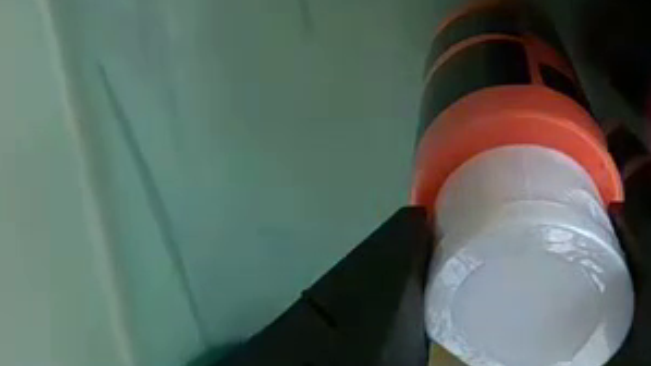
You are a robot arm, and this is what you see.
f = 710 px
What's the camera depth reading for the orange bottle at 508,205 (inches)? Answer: 3.4
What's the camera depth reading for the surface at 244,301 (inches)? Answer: 8.7
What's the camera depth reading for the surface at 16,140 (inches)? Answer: 8.2
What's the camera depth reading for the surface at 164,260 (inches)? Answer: 8.6
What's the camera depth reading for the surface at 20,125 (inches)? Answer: 8.1
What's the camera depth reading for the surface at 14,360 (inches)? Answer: 9.3
